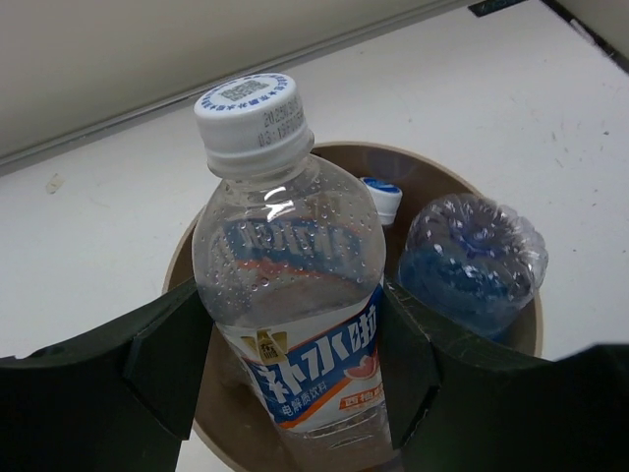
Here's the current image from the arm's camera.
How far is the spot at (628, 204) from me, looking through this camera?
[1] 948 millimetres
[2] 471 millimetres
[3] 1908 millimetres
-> 2
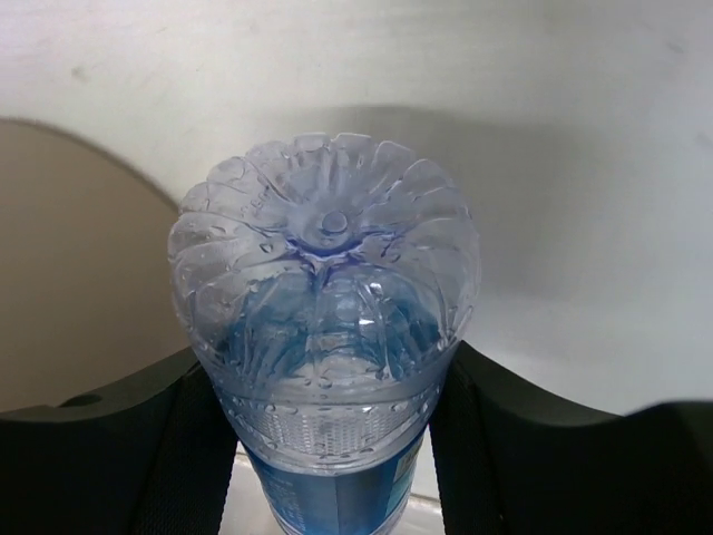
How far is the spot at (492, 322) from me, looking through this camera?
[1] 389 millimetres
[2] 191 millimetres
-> 2
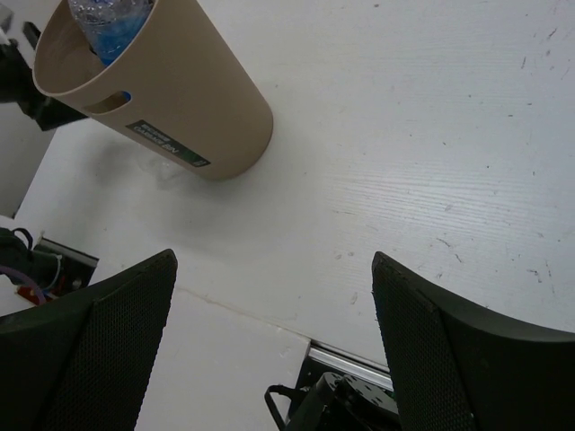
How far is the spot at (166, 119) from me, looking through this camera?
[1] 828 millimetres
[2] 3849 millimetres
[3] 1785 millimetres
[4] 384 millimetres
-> 4
